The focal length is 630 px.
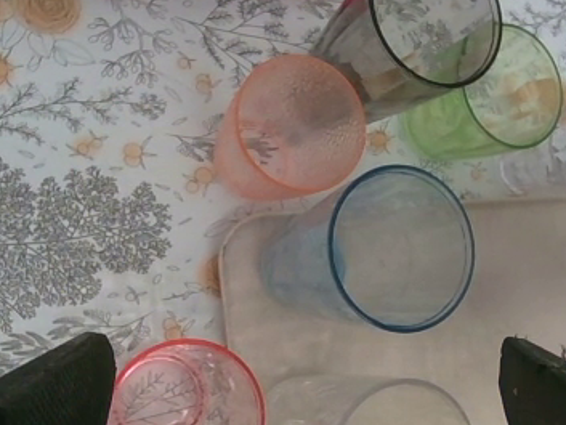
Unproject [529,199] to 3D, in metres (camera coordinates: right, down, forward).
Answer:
(0.204, -0.010, 0.515)

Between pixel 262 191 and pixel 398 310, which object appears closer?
pixel 398 310

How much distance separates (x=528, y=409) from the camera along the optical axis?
0.12 metres

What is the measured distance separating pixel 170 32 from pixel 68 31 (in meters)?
0.07

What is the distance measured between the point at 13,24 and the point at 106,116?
0.08 meters

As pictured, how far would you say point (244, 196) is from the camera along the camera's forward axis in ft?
1.37

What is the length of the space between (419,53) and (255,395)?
0.24 metres

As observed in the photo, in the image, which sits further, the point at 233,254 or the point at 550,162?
the point at 550,162

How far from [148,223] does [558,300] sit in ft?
1.12

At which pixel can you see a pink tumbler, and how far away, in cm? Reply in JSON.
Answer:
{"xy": [177, 420], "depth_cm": 39.3}

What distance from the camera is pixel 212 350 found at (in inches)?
12.93

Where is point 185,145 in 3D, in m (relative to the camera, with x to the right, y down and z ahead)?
(-0.065, -0.044, 0.424)

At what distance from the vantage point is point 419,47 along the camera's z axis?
41.5 cm

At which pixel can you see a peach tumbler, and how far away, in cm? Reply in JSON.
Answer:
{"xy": [289, 124], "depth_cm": 43.2}

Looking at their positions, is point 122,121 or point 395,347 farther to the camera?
point 395,347

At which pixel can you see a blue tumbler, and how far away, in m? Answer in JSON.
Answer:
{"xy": [393, 249], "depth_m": 0.383}

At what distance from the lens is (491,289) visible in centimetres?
49.1

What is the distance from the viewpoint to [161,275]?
1.330 feet

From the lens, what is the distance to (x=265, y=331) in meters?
0.42

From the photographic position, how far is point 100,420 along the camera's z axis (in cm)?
13.6

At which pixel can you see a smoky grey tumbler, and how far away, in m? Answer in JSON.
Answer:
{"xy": [417, 20], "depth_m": 0.401}
